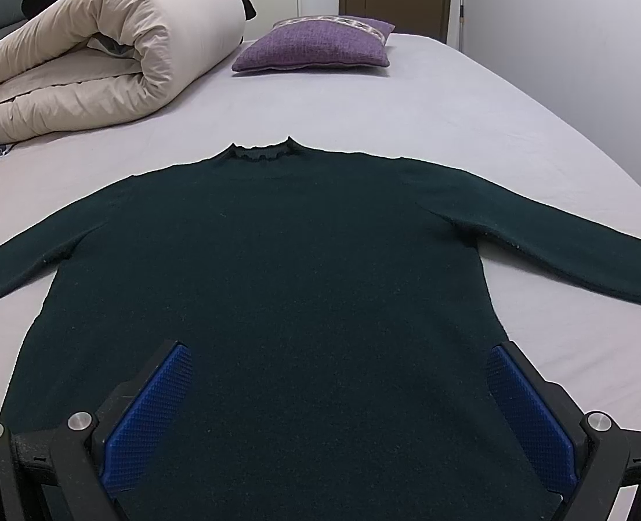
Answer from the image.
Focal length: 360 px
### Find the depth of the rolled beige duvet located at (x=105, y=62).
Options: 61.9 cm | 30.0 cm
61.9 cm

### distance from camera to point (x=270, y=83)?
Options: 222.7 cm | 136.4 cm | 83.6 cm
83.6 cm

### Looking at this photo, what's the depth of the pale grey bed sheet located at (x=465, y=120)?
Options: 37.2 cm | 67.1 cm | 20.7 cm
67.1 cm

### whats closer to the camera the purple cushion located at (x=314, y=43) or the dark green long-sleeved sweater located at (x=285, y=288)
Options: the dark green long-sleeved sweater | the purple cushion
the dark green long-sleeved sweater

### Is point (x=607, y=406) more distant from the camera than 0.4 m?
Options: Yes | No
No

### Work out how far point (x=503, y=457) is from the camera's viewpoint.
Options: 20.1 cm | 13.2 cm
20.1 cm

